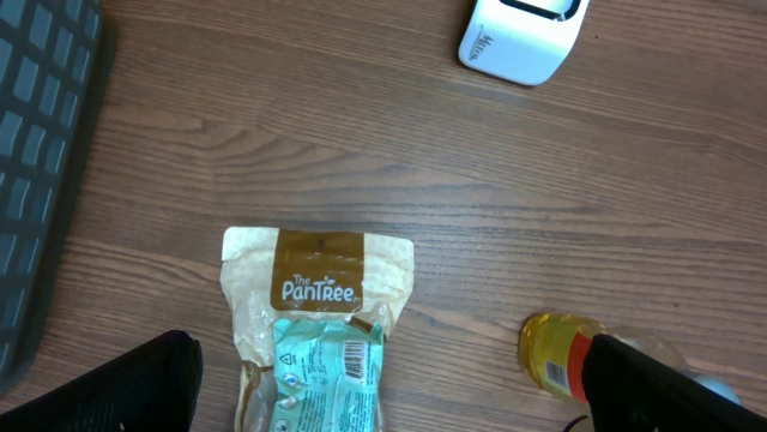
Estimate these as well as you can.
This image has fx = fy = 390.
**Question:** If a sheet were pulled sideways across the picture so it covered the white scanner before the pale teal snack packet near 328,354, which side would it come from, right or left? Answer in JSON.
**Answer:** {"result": "right"}

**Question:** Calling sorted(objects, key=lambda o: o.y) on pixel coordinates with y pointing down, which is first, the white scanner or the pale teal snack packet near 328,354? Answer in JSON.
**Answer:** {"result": "the white scanner"}

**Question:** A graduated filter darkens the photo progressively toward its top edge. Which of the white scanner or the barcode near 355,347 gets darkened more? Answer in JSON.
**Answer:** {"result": "the white scanner"}

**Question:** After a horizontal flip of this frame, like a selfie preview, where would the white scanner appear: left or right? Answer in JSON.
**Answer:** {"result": "left"}

